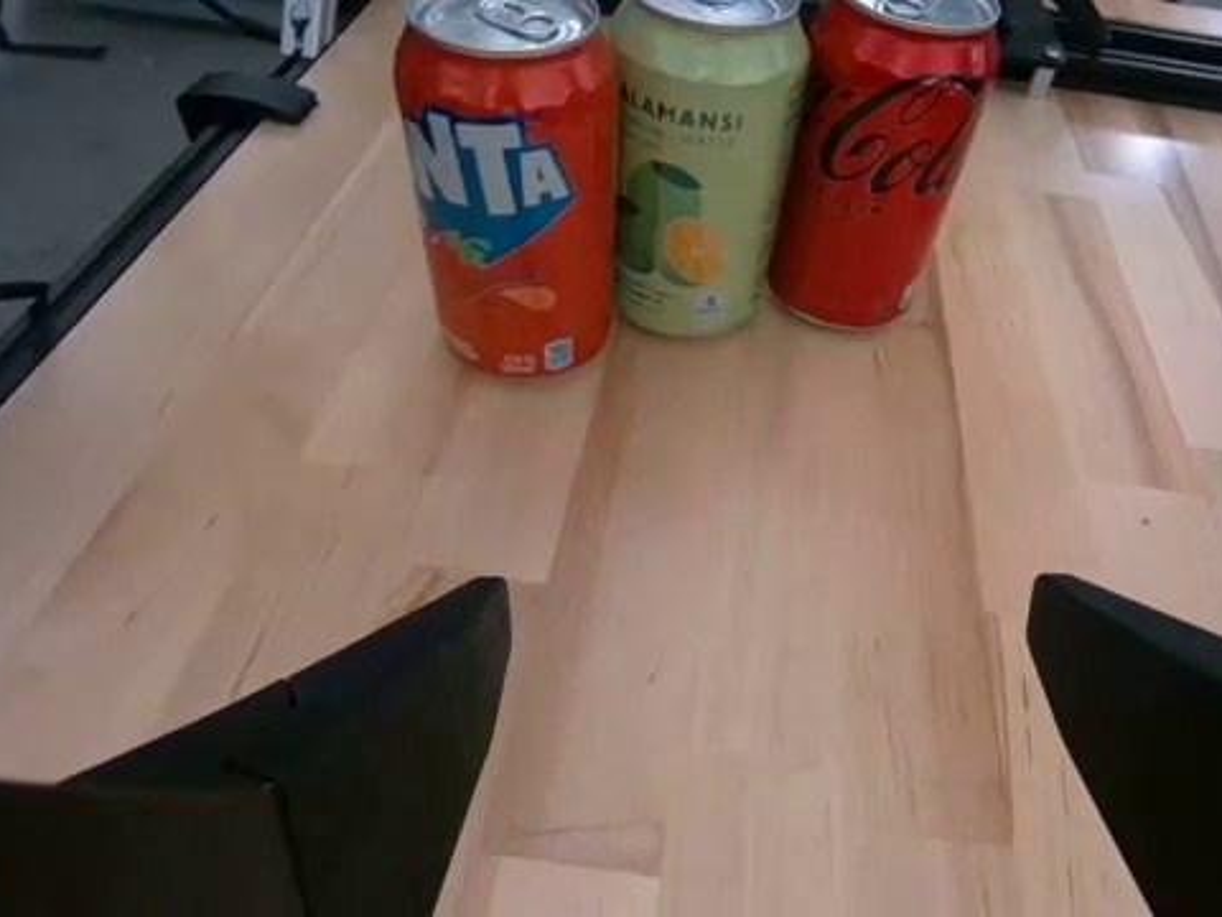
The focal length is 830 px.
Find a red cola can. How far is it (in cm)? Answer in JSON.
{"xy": [902, 52], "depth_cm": 26.0}
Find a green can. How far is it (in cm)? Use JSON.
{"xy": [711, 52], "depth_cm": 24.8}
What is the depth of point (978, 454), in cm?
31.2
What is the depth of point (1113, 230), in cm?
42.4
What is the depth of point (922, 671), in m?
0.25
